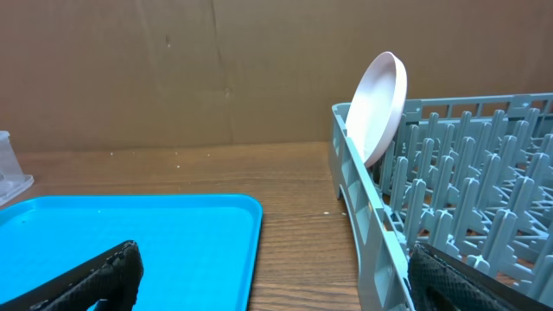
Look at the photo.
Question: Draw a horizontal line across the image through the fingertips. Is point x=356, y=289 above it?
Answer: No.

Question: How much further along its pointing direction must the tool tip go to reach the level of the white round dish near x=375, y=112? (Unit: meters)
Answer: Looking down the gripper's axis, the fingertips are behind the white round dish by 0.377 m.

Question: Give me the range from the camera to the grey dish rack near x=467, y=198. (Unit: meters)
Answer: The distance from the camera to the grey dish rack comes out to 0.288 m.

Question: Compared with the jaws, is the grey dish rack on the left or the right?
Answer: Relative to my fingers, the grey dish rack is on my right.

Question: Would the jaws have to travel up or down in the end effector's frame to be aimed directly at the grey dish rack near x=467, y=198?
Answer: To aim directly at the grey dish rack near x=467, y=198, the end effector must shift, in its own frame, down.

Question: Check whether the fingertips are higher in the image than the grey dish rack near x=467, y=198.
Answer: No.

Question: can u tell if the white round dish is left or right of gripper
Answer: Measured against the claw, the white round dish lies right.

